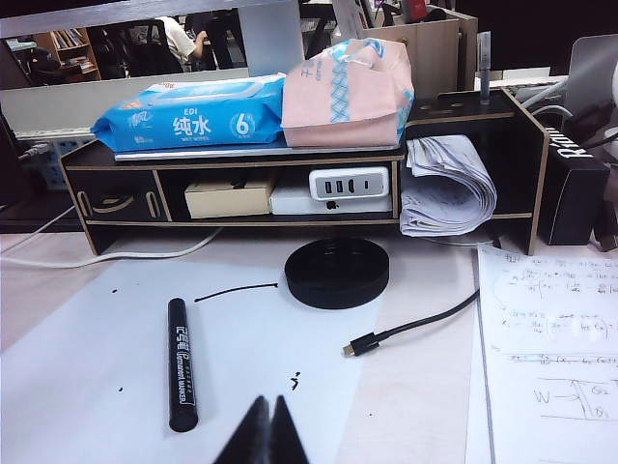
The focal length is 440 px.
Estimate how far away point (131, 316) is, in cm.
40.7
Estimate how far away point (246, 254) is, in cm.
48.7
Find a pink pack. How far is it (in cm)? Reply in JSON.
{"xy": [349, 97], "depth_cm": 40.0}
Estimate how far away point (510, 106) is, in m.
0.499
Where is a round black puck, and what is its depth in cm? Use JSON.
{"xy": [331, 273], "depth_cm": 41.6}
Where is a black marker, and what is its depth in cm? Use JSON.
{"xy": [183, 411], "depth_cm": 28.5}
